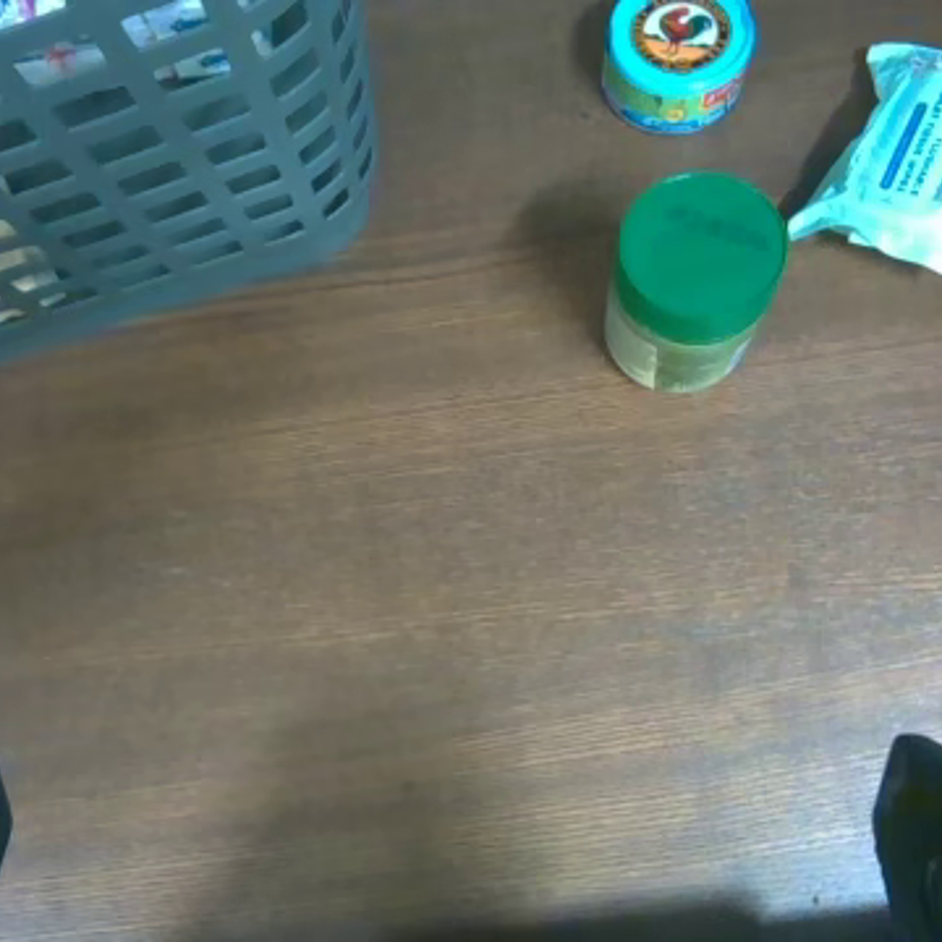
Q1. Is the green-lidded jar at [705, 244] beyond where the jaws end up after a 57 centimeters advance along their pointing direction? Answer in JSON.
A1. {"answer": false}

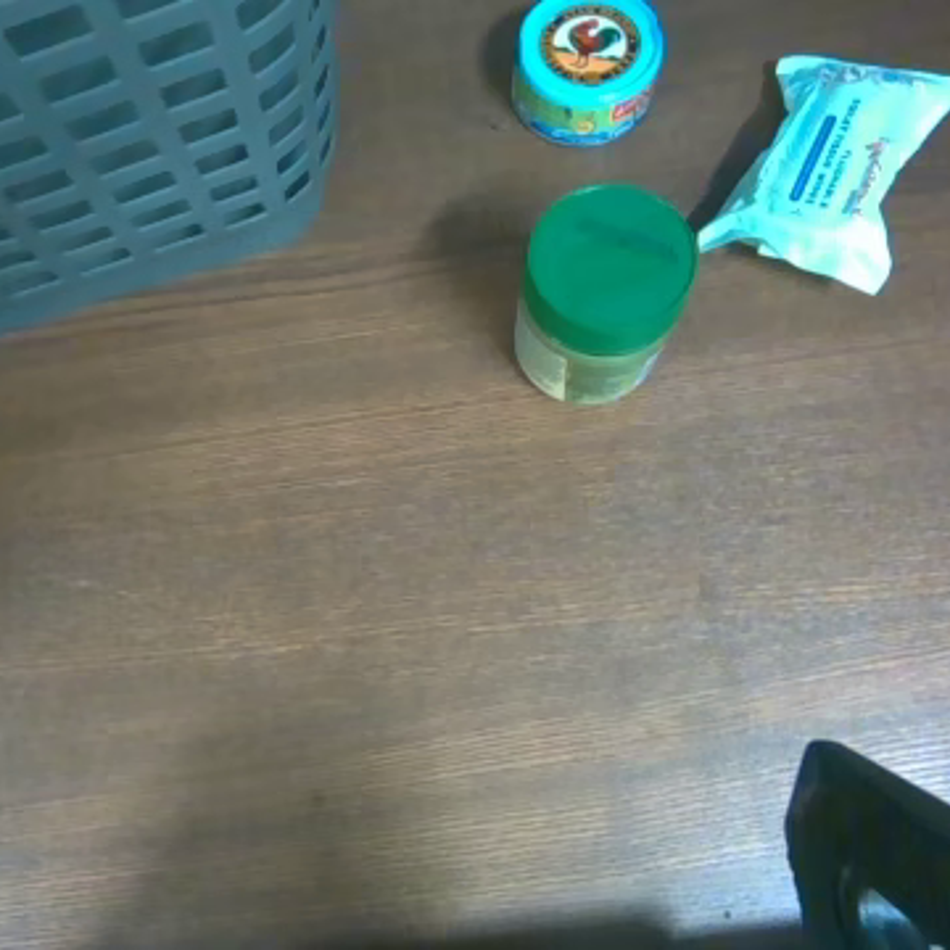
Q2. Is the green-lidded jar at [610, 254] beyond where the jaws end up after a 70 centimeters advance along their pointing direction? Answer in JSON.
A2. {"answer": false}

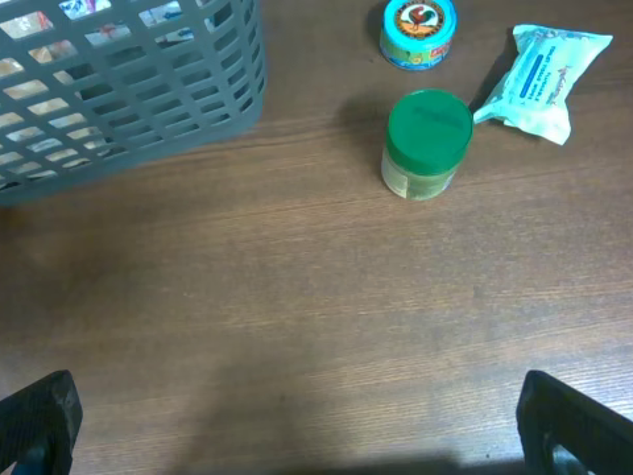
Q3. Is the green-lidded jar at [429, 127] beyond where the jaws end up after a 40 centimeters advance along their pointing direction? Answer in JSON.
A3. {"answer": false}

